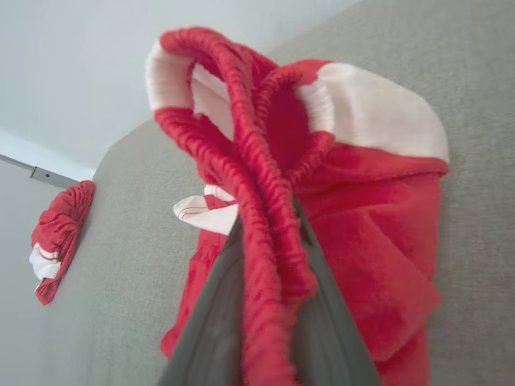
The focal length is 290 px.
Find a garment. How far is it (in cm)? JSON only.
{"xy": [61, 219], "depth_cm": 46.6}
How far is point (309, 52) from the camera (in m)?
0.294
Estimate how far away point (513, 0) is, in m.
0.178
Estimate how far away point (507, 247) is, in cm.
13.5
